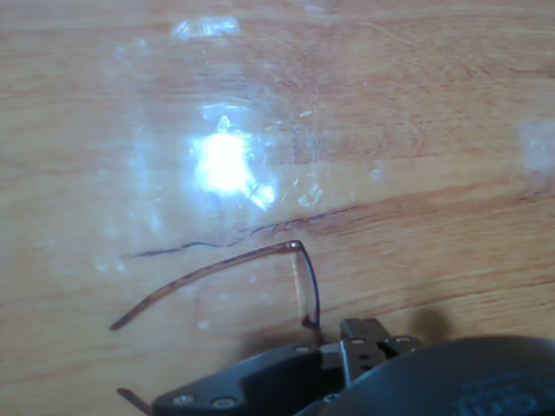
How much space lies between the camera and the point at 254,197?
36.9cm

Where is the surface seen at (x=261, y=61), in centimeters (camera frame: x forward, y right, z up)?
(37.5, -1.1, 10.4)

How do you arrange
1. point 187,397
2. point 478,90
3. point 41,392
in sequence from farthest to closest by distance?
point 478,90, point 41,392, point 187,397

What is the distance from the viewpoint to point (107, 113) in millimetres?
365

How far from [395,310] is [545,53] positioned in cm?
21.7

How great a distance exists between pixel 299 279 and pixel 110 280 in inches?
5.10

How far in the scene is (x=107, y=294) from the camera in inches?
14.10

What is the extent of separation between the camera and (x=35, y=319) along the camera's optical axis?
0.354 meters

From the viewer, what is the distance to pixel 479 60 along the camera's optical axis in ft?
1.267

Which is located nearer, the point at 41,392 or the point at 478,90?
the point at 41,392

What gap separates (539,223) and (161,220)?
269 mm

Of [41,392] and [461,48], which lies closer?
[41,392]

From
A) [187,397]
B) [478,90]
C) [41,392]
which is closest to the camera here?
[187,397]

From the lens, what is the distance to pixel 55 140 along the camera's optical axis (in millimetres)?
361

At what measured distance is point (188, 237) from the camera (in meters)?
0.364

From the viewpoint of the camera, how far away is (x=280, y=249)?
368 mm

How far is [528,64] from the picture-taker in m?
0.389

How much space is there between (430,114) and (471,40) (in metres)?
0.063

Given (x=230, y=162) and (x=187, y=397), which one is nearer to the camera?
(x=187, y=397)

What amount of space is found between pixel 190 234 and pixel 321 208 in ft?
0.306

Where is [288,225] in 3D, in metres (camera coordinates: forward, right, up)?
(0.370, 0.008, -0.012)

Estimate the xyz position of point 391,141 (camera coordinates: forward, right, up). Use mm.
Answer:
(378, 81, 48)

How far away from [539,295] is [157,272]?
0.886 ft
